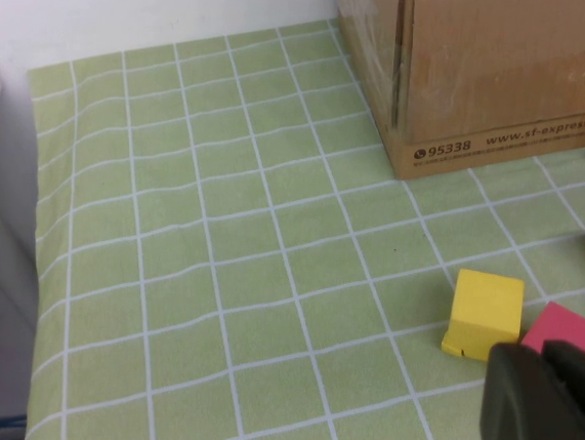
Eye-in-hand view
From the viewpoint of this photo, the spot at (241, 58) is 0.594 m away.
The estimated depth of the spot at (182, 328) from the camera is 0.399 m.
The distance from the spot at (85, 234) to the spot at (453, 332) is 0.273 m.
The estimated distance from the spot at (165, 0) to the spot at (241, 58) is 0.088 m.
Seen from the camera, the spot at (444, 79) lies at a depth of 0.396 m.
